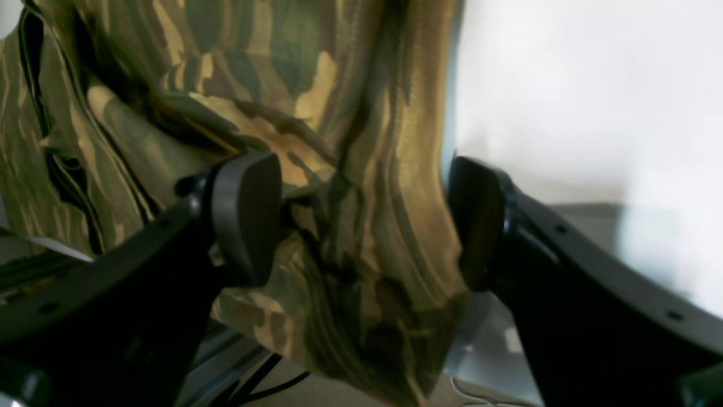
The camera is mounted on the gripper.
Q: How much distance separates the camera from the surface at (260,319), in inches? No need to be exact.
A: Approx. 7 inches
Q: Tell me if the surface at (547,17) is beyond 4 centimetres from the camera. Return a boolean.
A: True
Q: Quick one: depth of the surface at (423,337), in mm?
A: Approx. 110 millimetres
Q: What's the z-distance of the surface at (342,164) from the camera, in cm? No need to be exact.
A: Approx. 12 centimetres
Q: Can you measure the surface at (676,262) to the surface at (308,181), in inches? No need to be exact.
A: Approx. 5 inches
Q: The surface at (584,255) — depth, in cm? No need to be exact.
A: Approx. 6 centimetres
